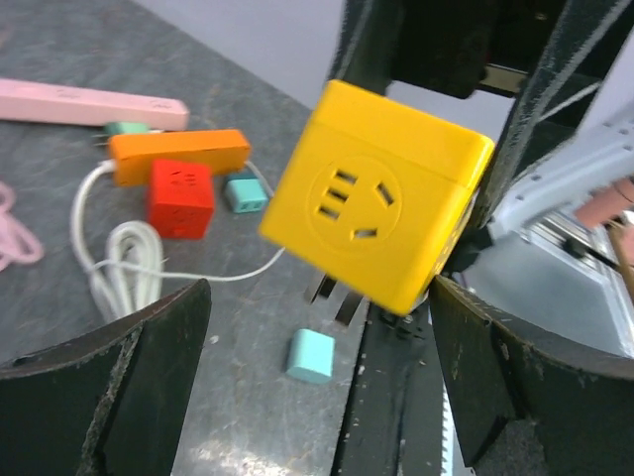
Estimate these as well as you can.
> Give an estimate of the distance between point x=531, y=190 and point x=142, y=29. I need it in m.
Straight line: 0.613 m.
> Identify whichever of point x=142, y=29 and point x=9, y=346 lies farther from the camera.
Point x=142, y=29 is further.
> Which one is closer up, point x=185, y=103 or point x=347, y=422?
Point x=347, y=422 is in front.
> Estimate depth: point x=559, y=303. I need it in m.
That's 0.688 m.
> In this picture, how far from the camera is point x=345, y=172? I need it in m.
Somewhere near 0.125 m.
